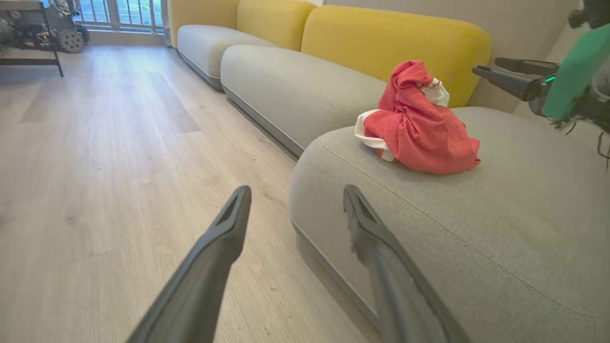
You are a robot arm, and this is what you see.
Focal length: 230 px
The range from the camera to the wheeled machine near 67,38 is 1.985 m.
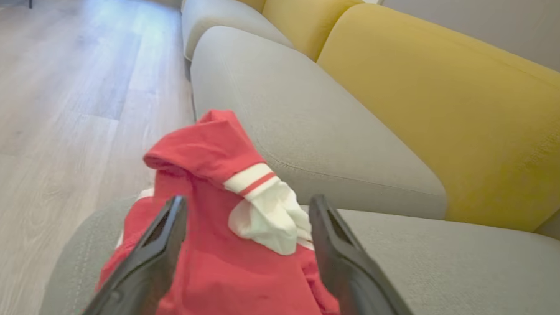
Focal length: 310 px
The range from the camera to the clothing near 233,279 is 0.202 m.
